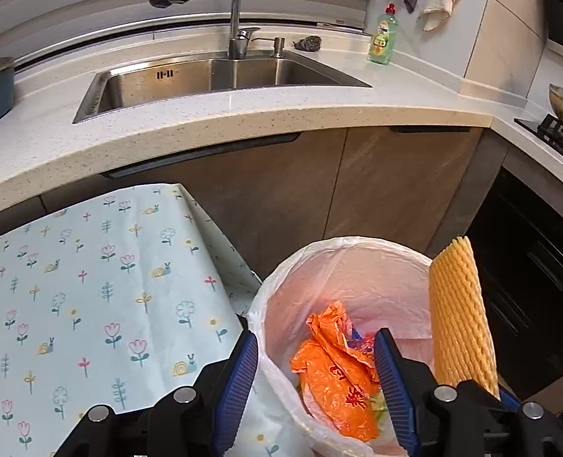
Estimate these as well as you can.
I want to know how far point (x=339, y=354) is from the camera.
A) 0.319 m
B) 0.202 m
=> A
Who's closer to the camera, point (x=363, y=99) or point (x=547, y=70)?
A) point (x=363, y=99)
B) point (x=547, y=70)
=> A
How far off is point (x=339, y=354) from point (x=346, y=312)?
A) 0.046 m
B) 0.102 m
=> B
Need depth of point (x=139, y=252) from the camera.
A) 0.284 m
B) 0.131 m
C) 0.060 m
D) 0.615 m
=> A
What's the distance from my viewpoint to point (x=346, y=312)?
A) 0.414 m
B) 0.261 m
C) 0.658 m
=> A
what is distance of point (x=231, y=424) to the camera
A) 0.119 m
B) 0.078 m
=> B
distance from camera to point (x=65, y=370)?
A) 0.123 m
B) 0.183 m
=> B
